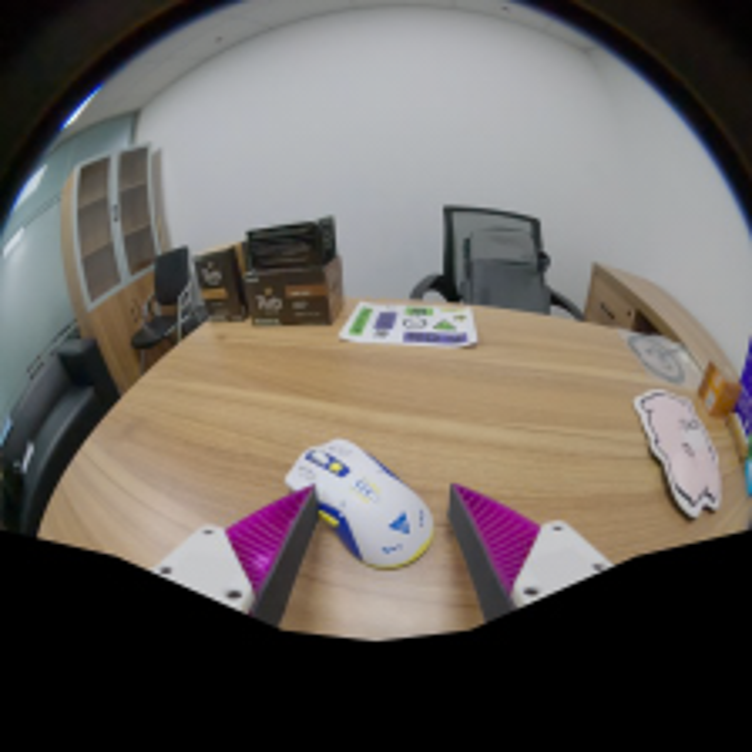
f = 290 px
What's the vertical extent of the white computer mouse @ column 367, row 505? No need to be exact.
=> roughly 5 cm
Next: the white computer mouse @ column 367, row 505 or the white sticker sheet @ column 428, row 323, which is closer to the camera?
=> the white computer mouse
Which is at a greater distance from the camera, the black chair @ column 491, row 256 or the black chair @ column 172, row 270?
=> the black chair @ column 172, row 270
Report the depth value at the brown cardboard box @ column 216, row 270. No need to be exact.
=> roughly 45 cm
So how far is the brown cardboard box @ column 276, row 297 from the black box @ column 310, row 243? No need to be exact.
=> roughly 10 cm
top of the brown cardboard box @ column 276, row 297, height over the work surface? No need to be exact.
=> roughly 9 cm
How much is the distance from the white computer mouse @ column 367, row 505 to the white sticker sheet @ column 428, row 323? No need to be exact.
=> roughly 33 cm
